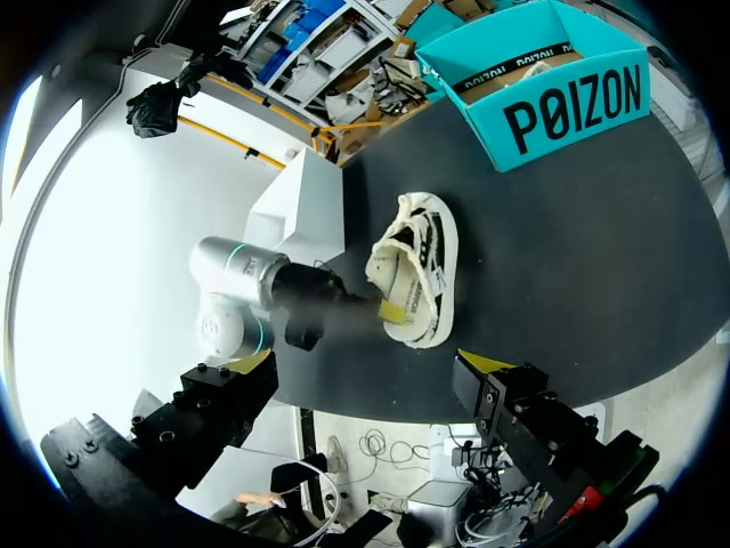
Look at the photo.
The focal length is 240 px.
the surface at (354, 148) z distance from camera (centimetres)	205
the surface at (384, 388) distance to camera (centimetres)	40
which nearer the surface at (441, 355) or the surface at (303, 433)	surface at (441, 355)
spatial distance the surface at (354, 148) to the surface at (384, 388) (centimetres)	214
the surface at (363, 238) z distance from camera (centimetres)	54
true distance the surface at (303, 433) to the surface at (161, 242) (centimetres)	169
measured depth of the surface at (339, 172) (centimetres)	67
estimated depth of the surface at (161, 242) (centimetres)	114
